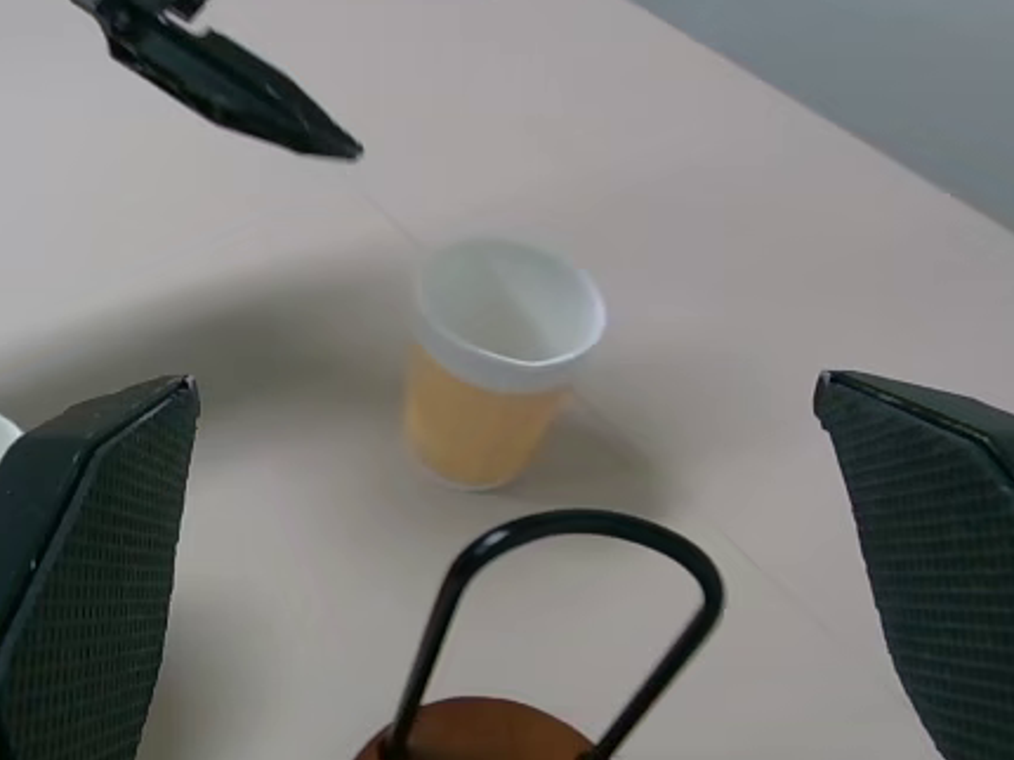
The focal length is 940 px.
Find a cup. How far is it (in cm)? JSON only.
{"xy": [508, 317], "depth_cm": 37.4}
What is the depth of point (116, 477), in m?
0.078
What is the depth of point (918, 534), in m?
0.084
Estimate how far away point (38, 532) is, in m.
0.067
